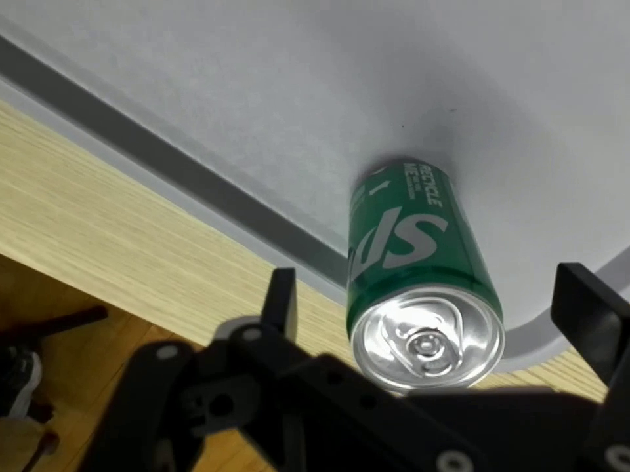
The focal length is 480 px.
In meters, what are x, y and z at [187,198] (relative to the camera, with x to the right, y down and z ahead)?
(-0.066, -0.020, 0.253)

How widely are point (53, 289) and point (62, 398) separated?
449 millimetres

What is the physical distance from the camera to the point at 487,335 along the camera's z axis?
16.3 centimetres

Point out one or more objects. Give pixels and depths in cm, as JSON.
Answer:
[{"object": "upright Sprite can", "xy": [407, 222], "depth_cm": 18.7}]

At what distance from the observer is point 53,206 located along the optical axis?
28.2cm

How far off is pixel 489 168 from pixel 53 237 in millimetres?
254

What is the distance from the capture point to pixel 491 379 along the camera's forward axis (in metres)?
0.322

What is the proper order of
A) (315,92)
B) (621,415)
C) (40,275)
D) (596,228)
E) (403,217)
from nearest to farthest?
(621,415) < (403,217) < (315,92) < (596,228) < (40,275)

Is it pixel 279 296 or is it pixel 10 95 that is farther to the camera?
pixel 10 95

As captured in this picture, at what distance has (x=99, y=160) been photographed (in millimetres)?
263

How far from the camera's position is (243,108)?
239 millimetres

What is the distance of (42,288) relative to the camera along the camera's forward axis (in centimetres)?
127.9

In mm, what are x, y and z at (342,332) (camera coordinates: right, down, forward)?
(18, 63, 314)

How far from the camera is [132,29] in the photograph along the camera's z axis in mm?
225

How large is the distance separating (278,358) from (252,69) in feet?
0.542

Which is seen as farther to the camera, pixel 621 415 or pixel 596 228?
pixel 596 228

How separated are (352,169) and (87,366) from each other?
4.670 feet

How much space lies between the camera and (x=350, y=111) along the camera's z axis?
0.767 feet
